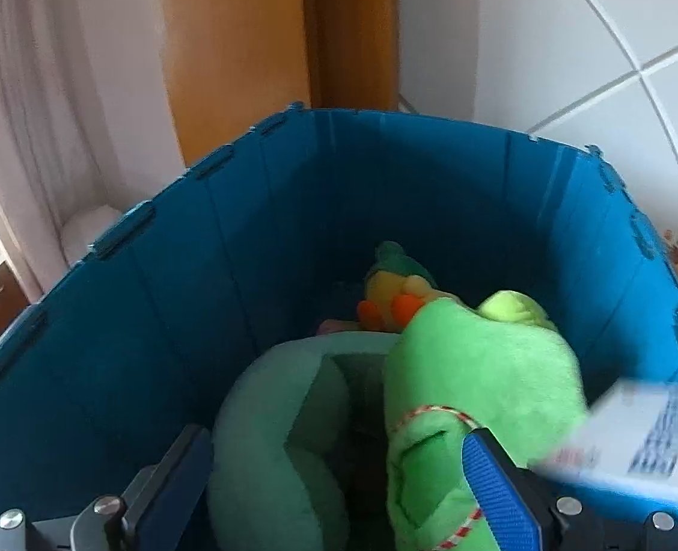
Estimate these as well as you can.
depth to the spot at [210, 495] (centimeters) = 21.4
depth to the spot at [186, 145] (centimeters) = 66.1
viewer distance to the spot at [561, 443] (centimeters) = 14.0
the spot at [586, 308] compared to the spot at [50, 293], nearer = spot at [50, 293]
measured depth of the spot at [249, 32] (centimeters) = 48.1
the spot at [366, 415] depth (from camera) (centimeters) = 30.9
